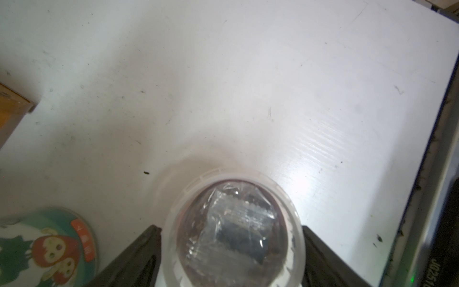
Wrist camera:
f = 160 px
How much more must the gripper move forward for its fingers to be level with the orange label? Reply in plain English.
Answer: About 2.0 cm.
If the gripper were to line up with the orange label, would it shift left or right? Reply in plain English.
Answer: Should be left.
